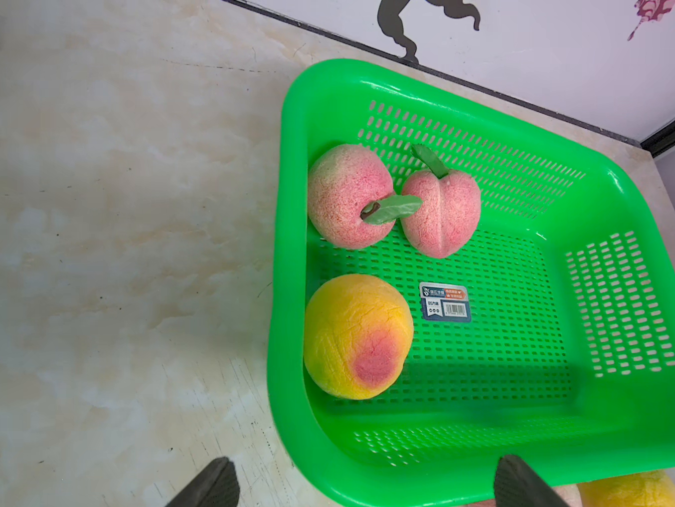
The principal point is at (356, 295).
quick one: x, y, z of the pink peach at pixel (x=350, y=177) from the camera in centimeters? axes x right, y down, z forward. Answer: [-0.7, -7.1, 22.8]
